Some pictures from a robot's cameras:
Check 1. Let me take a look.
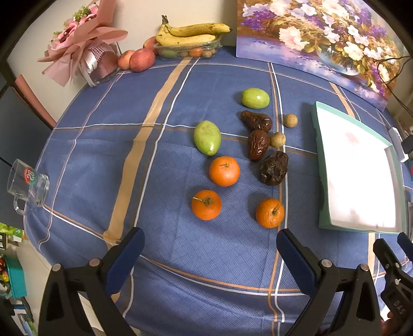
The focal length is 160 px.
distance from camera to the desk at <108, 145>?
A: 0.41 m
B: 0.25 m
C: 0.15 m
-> B
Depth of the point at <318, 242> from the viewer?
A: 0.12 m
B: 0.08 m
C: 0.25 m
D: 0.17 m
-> D
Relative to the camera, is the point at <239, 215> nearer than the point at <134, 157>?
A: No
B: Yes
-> B
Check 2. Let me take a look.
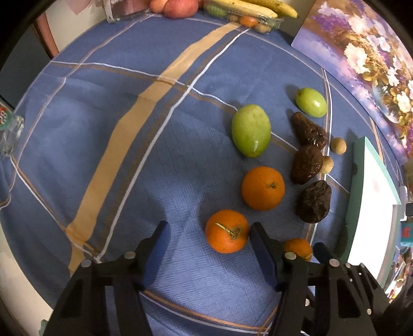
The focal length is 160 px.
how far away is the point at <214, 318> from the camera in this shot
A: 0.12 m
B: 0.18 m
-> A
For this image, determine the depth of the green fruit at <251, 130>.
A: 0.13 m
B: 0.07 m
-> A
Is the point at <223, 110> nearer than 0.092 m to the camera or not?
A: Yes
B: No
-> B
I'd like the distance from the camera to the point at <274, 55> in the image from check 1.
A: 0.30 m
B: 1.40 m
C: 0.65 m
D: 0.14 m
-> A
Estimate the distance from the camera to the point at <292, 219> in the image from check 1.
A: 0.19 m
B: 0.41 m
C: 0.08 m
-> A
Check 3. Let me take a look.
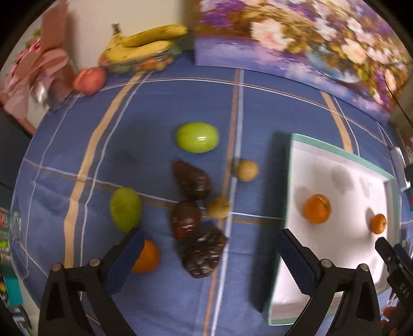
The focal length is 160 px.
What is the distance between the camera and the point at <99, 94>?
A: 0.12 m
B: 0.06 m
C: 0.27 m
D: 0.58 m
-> C
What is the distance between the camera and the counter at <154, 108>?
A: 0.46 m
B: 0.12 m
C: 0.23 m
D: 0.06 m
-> C
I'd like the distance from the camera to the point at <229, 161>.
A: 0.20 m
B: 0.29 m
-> A
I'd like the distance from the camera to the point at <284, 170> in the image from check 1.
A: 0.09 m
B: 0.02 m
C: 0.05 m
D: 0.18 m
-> D
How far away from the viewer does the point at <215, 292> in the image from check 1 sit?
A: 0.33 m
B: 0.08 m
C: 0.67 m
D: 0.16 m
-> D
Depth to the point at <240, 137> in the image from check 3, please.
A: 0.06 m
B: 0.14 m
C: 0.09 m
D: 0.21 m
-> D
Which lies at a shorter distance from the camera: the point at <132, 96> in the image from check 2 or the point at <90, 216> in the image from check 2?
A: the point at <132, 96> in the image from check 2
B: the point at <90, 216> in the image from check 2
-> B
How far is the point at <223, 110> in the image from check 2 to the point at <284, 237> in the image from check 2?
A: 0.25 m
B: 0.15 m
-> B
